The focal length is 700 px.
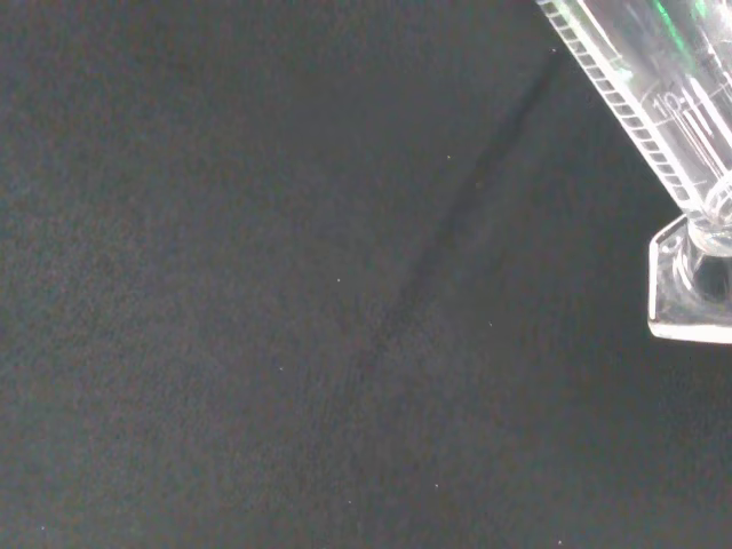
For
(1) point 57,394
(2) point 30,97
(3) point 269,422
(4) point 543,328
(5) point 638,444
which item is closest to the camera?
(2) point 30,97

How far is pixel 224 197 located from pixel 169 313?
5.0 centimetres

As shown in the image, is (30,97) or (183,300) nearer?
(30,97)

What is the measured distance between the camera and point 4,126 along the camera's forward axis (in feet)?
0.798

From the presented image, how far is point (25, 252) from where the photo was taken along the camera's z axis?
9.96 inches

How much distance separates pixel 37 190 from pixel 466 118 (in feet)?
0.535

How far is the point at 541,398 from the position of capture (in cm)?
31.5

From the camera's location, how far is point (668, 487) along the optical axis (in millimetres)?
342

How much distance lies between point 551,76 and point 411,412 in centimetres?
15.2

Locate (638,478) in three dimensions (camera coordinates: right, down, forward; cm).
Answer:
(12.9, 9.7, 33.7)

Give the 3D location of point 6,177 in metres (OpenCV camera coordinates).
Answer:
(-0.127, -0.034, 0.247)

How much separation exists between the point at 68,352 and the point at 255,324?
2.73 inches

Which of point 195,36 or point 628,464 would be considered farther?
point 628,464

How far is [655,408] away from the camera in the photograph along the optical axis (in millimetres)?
331

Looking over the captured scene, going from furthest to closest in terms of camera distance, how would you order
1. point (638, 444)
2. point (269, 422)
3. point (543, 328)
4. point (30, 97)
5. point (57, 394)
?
point (638, 444), point (543, 328), point (269, 422), point (57, 394), point (30, 97)

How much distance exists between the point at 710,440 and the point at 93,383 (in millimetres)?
283

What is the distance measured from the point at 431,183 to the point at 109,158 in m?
0.123

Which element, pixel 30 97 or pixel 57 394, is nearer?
pixel 30 97

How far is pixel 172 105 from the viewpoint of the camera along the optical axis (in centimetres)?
25.5

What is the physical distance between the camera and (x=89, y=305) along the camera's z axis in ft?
0.859

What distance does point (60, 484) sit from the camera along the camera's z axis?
0.272m

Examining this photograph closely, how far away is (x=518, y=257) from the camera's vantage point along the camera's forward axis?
29.9 cm

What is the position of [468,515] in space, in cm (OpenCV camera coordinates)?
(4.5, 10.9, 31.9)
